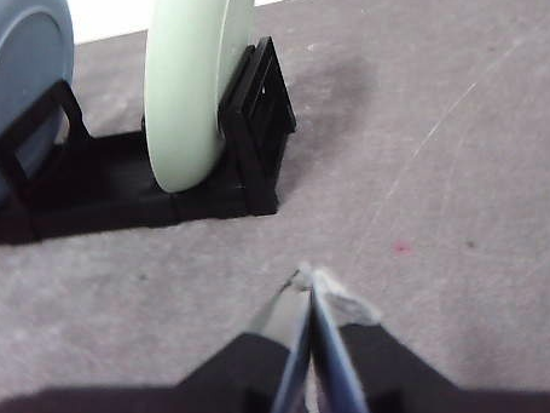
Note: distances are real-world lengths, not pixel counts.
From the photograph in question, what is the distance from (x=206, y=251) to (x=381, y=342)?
264 mm

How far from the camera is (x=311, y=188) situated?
1.226 ft

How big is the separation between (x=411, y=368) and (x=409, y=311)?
191mm

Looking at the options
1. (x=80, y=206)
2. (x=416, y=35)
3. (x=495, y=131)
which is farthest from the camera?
(x=416, y=35)

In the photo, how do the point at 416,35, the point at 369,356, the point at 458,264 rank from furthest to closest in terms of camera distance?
the point at 416,35, the point at 458,264, the point at 369,356

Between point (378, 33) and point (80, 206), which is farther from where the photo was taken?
point (378, 33)

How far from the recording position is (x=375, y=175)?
1.200ft

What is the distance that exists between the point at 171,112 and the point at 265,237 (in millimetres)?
103

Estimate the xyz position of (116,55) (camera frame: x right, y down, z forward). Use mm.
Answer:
(-209, -201, 730)

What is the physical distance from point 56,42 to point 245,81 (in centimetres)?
17.2

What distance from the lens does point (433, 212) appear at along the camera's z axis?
0.32 meters

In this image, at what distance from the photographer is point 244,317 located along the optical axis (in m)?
0.30

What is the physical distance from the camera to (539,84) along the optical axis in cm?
39.8

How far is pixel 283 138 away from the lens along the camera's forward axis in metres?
0.42

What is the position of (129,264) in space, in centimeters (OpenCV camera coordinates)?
(-9.3, 3.7, 36.0)

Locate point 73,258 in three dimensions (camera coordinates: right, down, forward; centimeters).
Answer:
(-13.6, 3.5, 38.3)

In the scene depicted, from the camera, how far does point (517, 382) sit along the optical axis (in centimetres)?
22.5

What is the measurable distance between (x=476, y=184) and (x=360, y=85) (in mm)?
183

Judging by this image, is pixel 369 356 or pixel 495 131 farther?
pixel 495 131

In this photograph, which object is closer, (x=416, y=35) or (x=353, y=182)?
(x=353, y=182)

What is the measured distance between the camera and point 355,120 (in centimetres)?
43.0

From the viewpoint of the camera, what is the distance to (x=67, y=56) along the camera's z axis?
455 millimetres

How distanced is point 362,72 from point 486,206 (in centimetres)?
23.1
